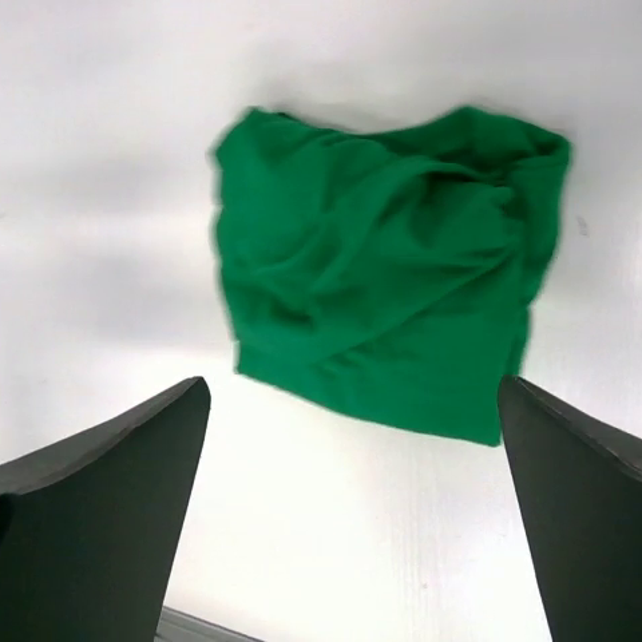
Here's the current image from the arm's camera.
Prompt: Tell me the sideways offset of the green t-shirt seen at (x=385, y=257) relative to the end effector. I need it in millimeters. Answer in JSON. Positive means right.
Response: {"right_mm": 19}

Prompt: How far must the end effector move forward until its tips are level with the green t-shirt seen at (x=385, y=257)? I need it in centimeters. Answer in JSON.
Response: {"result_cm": 15.1}

